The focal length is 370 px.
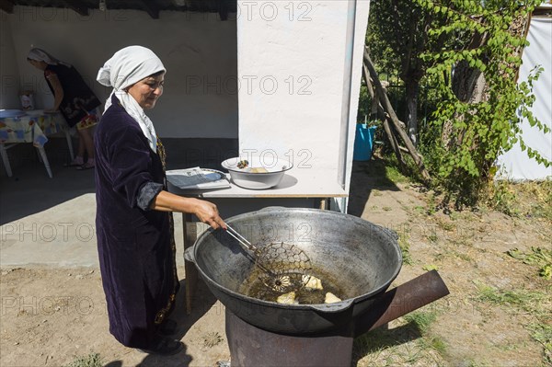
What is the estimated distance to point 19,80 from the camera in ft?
20.5

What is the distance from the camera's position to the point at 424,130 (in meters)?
6.68

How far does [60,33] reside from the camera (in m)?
6.04

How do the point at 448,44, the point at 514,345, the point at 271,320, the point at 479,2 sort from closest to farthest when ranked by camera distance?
the point at 271,320 → the point at 514,345 → the point at 479,2 → the point at 448,44

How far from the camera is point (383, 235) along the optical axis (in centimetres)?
186

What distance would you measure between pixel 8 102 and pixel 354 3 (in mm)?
5693

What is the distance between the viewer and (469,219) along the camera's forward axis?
4.38 m

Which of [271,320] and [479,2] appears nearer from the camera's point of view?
[271,320]

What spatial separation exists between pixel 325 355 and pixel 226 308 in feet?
1.65

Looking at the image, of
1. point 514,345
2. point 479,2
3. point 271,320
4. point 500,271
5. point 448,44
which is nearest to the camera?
point 271,320

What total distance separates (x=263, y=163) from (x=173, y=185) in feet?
2.68

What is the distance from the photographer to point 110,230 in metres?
2.06

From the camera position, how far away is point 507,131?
13.4ft

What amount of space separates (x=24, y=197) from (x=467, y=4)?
19.0 ft

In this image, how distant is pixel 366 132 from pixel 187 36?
3442 mm

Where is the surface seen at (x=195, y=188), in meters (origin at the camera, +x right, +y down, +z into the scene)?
(-0.57, 0.03, 2.63)

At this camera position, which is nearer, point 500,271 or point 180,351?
point 180,351

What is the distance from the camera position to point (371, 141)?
666 cm

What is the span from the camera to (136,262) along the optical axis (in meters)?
2.13

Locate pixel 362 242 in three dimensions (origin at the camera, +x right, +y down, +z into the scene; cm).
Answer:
(45, 31, 197)

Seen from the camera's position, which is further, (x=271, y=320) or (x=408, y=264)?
(x=408, y=264)

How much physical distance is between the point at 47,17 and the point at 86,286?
16.4ft

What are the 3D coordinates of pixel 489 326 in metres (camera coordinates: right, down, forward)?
(1.56, 1.04, 2.73)
